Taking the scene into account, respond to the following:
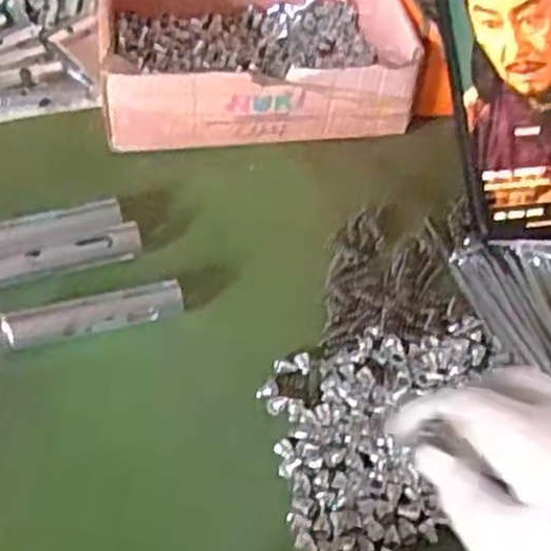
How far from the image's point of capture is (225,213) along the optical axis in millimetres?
428

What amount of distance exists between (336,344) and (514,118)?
6.41 inches

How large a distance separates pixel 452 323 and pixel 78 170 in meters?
0.222

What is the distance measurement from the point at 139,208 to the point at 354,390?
0.154 m

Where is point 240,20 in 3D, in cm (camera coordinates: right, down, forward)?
(-2.3, -16.9, 52.6)

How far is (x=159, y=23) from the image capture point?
1.681ft

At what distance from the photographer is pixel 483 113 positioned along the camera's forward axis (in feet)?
1.402

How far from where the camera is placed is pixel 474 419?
279 mm

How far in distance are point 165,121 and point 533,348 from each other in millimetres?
226

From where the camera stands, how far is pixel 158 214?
42.3 cm

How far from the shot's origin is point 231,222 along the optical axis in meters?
0.424

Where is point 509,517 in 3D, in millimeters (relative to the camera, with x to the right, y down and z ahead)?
(79, 81, 264)

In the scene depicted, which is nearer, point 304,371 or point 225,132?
point 304,371

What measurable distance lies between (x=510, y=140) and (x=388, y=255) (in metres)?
0.094

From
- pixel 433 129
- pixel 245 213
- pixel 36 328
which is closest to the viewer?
pixel 36 328

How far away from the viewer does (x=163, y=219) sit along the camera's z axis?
42.2 cm

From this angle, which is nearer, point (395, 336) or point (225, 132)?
point (395, 336)

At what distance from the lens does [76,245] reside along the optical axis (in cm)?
39.4

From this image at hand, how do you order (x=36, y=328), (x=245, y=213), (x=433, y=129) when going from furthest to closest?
(x=433, y=129)
(x=245, y=213)
(x=36, y=328)

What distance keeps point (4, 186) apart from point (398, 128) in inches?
8.93

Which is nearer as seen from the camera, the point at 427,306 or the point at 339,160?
the point at 427,306

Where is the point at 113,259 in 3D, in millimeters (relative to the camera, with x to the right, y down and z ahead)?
(-82, -8, 398)

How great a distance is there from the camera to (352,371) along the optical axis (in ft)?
1.214
